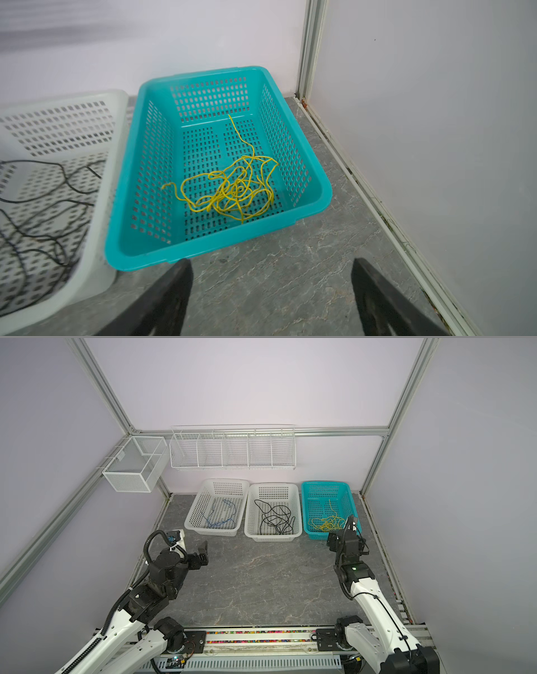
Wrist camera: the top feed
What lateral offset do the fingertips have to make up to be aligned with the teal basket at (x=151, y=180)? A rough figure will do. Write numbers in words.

eighteen centimetres to the left

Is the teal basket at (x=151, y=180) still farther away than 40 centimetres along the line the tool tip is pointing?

no

